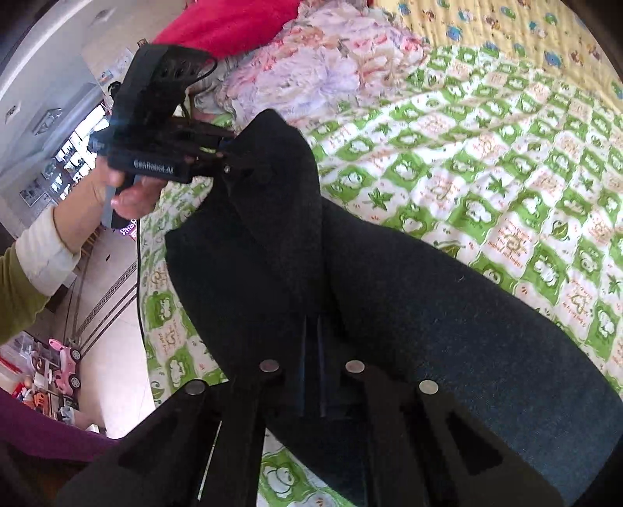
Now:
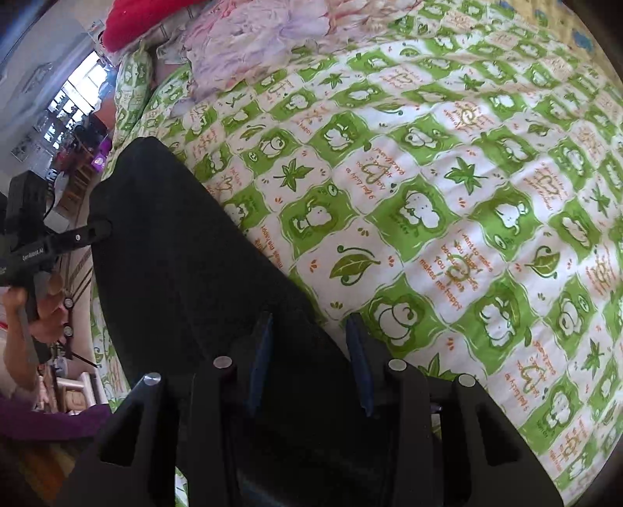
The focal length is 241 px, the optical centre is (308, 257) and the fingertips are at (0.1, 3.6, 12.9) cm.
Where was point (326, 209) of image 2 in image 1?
[415, 220]
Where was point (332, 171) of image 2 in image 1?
[410, 194]
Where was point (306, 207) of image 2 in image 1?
[400, 220]
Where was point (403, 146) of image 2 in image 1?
[454, 172]
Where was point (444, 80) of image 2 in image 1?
[464, 123]
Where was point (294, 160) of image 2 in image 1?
[376, 189]
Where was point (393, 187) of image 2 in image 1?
[456, 200]
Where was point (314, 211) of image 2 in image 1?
[407, 222]
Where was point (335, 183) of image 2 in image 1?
[415, 202]
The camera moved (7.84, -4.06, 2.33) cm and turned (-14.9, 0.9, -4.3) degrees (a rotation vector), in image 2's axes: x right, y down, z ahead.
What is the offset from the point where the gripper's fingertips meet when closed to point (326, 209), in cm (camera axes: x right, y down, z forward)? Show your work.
Match in image 1: (415, 220)
Lens distortion: too large to triangulate
Depth ≈ 14.8 cm
Right of the camera = (x − centre x) × depth ÷ focal length = (326 − 308) × 14.8 ÷ 241 = 1.1 cm
Down from the camera = (y − centre y) × depth ÷ focal length = (209 − 257) × 14.8 ÷ 241 = -2.9 cm
From the fingertips = (right, down, depth) − fingertips = (1.1, -2.9, 14.8) − (0.1, 3.6, 12.9) = (1.0, -6.5, 1.9) cm
Would the fingertips close on that exact spot? no
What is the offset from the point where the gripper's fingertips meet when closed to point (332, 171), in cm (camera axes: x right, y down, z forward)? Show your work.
Match in image 1: (410, 194)
Lens distortion: too large to triangulate
Depth ≈ 15.6 cm
Right of the camera ≈ 1.6 cm
Down from the camera ≈ -5.9 cm
From the fingertips = (right, down, depth) − fingertips = (1.6, -5.9, 15.6) − (0.1, 3.6, 12.9) = (1.5, -9.5, 2.7) cm
Would the fingertips close on that exact spot? no
